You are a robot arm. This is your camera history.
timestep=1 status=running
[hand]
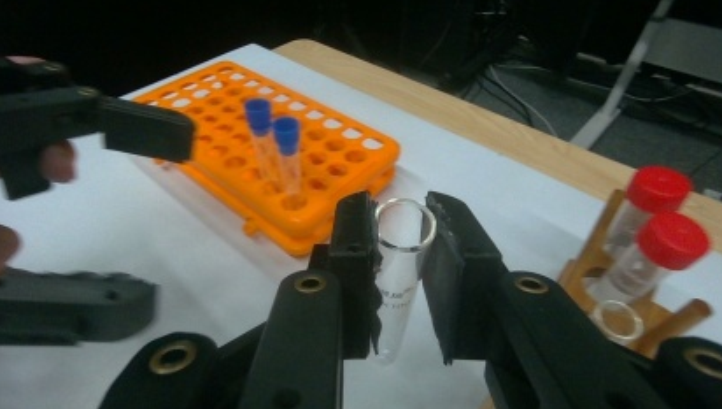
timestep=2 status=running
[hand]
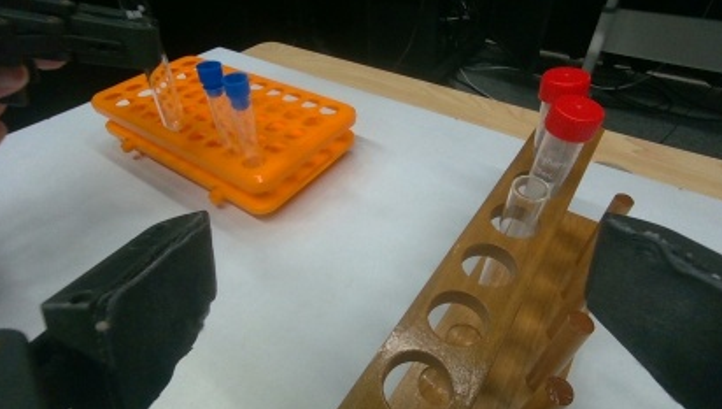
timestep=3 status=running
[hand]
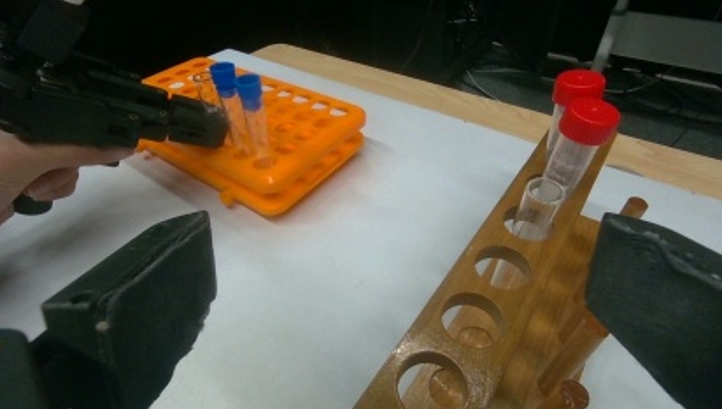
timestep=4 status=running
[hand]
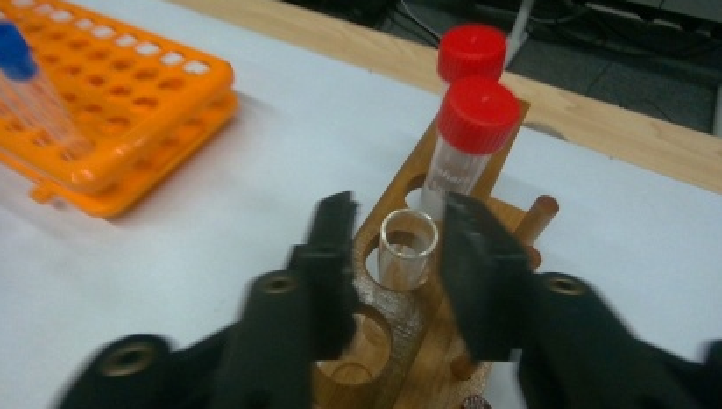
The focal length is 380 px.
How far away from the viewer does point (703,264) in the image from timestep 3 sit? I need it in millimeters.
Around 62 mm.
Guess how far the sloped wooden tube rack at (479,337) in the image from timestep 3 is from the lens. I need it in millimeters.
I'd estimate 210 mm.
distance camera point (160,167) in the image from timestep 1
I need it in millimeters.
Approximately 366 mm.
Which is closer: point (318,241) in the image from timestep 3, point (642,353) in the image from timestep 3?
Looks like point (642,353) in the image from timestep 3.
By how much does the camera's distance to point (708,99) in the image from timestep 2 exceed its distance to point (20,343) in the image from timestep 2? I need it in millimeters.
It's 1526 mm deeper.
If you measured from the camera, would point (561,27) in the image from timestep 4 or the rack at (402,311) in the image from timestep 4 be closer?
Should be the rack at (402,311) in the image from timestep 4.
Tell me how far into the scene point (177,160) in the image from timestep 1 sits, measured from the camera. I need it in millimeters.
Roughly 193 mm.
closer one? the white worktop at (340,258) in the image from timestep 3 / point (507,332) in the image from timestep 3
It looks like point (507,332) in the image from timestep 3 is nearer.
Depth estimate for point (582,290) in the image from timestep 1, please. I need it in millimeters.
About 177 mm.
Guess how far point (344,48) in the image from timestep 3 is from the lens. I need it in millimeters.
Somewhere near 1591 mm.
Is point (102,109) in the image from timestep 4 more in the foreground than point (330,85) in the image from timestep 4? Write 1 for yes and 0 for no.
1
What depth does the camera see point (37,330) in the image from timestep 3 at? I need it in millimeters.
Roughly 242 mm from the viewpoint.
